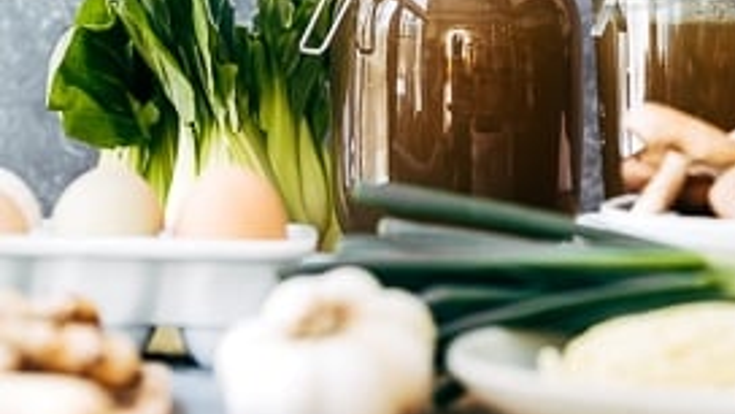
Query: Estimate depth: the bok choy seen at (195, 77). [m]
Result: Approx. 1.622 metres.
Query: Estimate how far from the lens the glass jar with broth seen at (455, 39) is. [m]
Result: Approx. 1.570 metres.
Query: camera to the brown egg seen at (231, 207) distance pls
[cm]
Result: Approx. 146.2 centimetres.
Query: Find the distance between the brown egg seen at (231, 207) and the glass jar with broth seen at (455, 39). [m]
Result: Approx. 0.160 metres.
